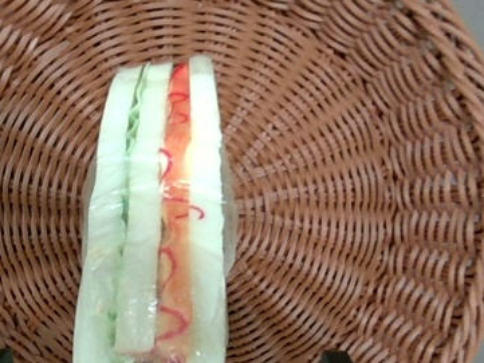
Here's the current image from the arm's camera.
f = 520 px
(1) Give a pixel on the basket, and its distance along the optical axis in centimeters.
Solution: [368, 133], 26.6 cm
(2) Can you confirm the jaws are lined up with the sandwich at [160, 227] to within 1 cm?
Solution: no
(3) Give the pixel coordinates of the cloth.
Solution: I can't tell, because I don't see any cloth.
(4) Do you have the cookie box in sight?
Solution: no
